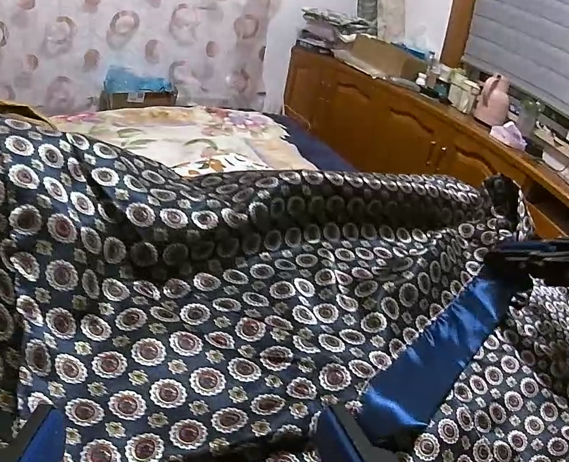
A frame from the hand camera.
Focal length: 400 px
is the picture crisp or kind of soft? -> a bit soft and grainy
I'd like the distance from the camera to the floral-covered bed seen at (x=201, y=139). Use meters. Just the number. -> 1.1
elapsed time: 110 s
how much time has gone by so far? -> 110 seconds
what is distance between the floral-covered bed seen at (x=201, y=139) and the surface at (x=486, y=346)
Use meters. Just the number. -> 1.0
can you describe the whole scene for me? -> a dark blue fabric covered in round medallion patterns is spread across the foreground, with a shiny plain blue strip on the right and dark gripper parts at the edges. behind it is a bed with a floral cover, and a pale patterned curtain hangs at the back. a long wooden cabinet along the right side has a pink jug, a cardboard box and other odds and ends on top.
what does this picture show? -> a patterned dark fabric being held up in a bedroom, with a bed and a cluttered wooden cabinet behind it.
